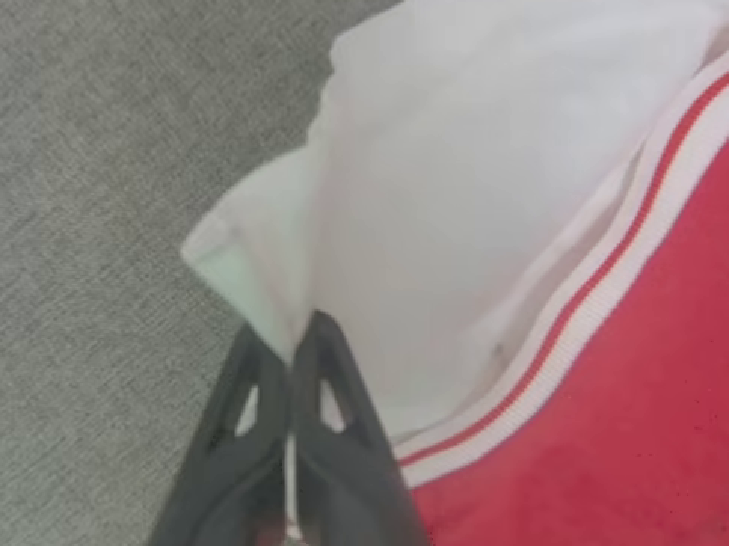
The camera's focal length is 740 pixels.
Question: Point column 624, row 499 is how far from the camera? Report lengths in cm. No need to be exact. Number only.
Answer: 18

Question: Camera distance of point column 449, row 456? Report lengths in cm. No need to be exact. Number only.
Answer: 18

Question: depth of point column 436, row 338
Report lengths in cm. No need to be exact. Number only.
Answer: 18

Question: Point column 405, row 370 is less than 40 cm from camera, true? Yes or no?
Answer: Yes.

